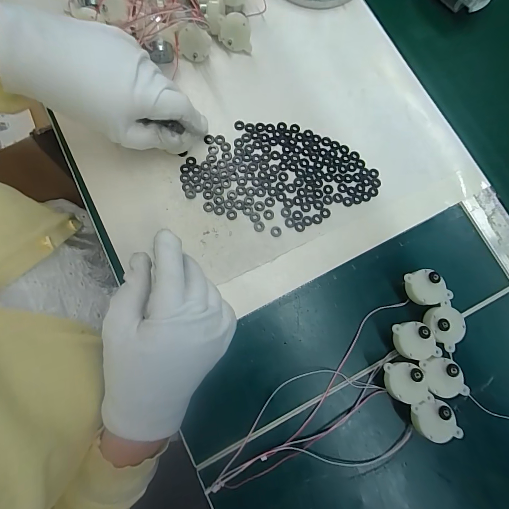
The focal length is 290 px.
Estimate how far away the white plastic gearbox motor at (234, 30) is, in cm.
32.1
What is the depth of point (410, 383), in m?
0.240
